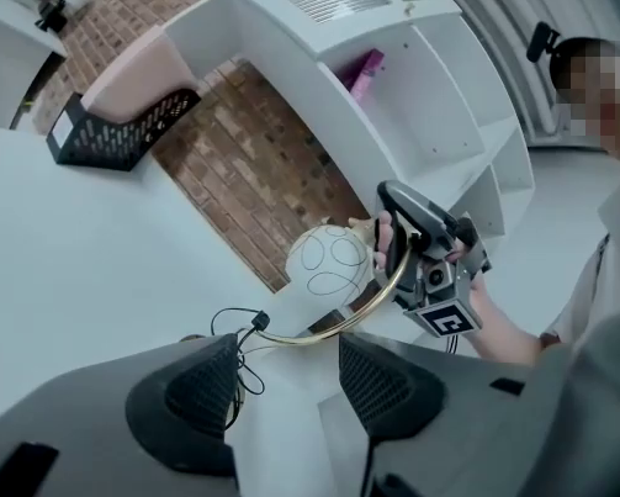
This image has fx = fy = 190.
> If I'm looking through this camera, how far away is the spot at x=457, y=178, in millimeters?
413 millimeters
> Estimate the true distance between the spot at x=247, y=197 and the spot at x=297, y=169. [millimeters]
195 millimeters
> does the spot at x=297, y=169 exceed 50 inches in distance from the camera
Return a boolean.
false
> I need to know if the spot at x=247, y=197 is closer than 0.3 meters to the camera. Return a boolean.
false
